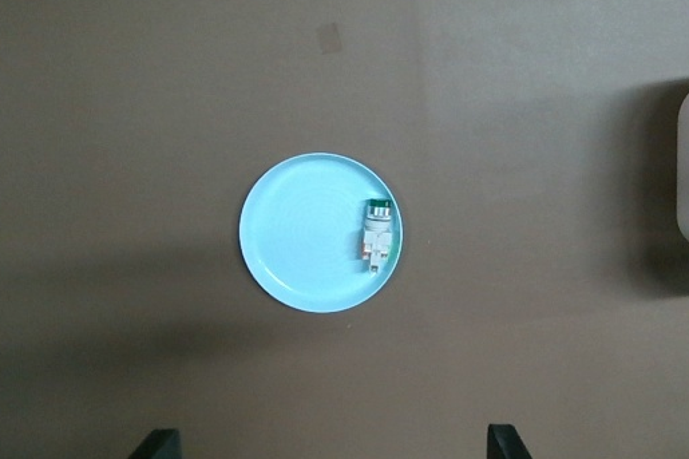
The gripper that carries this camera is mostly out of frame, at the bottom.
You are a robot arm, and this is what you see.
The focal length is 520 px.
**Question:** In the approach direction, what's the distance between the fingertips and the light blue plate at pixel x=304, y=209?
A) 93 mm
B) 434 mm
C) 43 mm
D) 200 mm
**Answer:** B)

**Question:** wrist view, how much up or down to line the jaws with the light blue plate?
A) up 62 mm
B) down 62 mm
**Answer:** A)

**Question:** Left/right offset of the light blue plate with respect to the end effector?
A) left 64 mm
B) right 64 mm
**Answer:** A)

